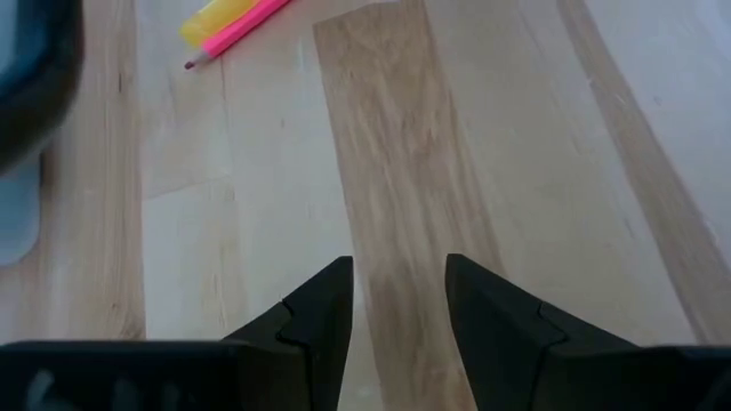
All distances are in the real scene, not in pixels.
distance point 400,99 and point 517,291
Roughly 86 millimetres.

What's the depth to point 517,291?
Roughly 79 millimetres.

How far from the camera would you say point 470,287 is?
Roughly 85 millimetres.

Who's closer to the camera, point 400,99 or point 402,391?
Point 402,391.

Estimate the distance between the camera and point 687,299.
Roughly 104 millimetres.

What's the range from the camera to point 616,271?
Roughly 110 millimetres.

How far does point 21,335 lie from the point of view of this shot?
Roughly 155 millimetres.

